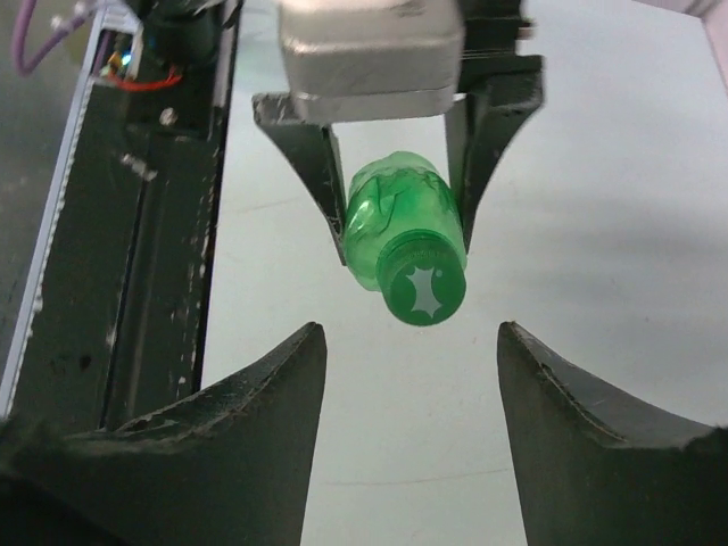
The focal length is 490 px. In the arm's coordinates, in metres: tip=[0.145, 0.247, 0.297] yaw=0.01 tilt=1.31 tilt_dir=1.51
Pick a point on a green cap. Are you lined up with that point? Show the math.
Green cap: at (421, 287)
Where the gripper would land if lowered straight down: (318, 430)
Gap right in the image: about 0.008 m
Gap up in the image: about 0.021 m
Image right, in the arm's axes = (cos(yaw), sin(yaw)) = (cos(0.01), sin(0.01)) = (1.000, 0.010)
Image up, in the arm's axes = (-sin(yaw), cos(yaw)) = (-0.010, 1.000)
Move = gap right * image right + gap up * image up = 0.008 * (1.000, 0.010) + 0.021 * (-0.010, 1.000) = (0.008, 0.021) m
Target = tip + move = (0.145, 0.247) + (0.008, 0.021) = (0.153, 0.268) m
Distance to move = sqrt(0.008^2 + 0.021^2) = 0.022 m
Lined up (within 0.02 m)? 0.022 >= 0.02, so no
